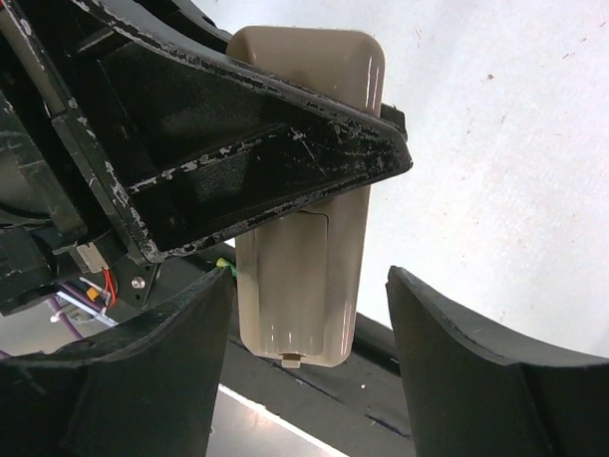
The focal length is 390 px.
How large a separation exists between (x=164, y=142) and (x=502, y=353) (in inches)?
4.09

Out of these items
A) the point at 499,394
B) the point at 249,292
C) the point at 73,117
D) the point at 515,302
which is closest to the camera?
the point at 499,394

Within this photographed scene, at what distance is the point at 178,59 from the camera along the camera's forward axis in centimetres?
10.3

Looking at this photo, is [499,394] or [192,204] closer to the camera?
[499,394]

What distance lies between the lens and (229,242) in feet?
1.378

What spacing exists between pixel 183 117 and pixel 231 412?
432mm

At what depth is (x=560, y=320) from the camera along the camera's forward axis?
34.9 cm

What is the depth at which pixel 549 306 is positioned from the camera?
1.146 ft

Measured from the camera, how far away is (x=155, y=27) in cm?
10.7

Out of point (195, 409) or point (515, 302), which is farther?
point (515, 302)

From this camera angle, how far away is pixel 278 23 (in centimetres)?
35.7

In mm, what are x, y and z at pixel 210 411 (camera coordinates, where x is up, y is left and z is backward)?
(-58, 29, -122)

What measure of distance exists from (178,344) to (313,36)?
93 millimetres

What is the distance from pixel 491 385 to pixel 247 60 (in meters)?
0.106

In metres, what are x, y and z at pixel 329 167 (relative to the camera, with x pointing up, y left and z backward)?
(0.018, -0.007, -0.116)

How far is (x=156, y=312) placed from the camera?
10.0cm

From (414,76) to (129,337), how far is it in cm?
32.7

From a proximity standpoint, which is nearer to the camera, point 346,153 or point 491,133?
point 346,153

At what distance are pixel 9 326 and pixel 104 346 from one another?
58.6cm

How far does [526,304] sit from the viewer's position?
1.161ft

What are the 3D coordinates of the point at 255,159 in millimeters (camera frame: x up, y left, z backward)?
(20, 15, -117)

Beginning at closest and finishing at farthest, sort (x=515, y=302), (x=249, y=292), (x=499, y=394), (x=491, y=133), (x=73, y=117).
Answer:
(x=499, y=394) < (x=73, y=117) < (x=249, y=292) < (x=491, y=133) < (x=515, y=302)

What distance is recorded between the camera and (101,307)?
1.557ft
